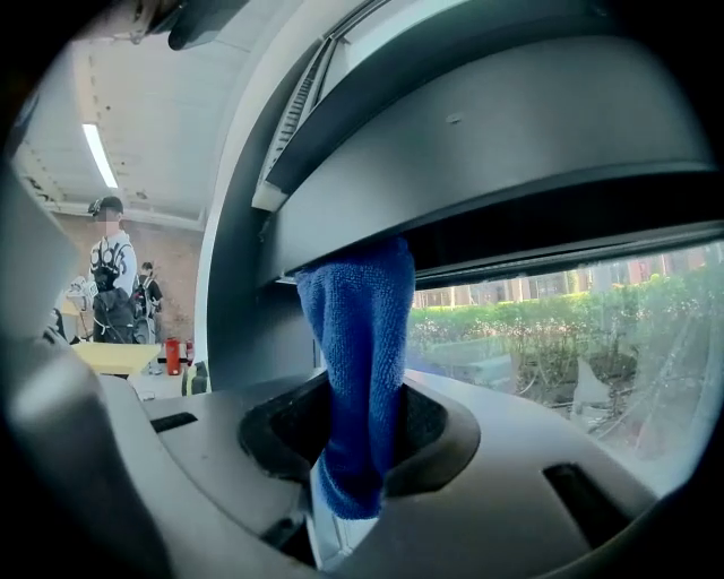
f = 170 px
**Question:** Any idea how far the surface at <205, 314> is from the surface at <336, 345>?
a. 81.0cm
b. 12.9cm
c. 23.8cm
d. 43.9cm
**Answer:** b

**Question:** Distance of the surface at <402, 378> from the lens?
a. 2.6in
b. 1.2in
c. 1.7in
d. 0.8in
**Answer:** a

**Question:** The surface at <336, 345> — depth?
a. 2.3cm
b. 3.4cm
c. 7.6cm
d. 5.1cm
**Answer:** c

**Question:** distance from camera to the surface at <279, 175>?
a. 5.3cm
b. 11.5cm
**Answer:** b

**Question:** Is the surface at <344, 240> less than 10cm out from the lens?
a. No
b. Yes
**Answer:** b

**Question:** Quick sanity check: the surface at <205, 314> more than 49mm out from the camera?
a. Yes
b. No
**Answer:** a

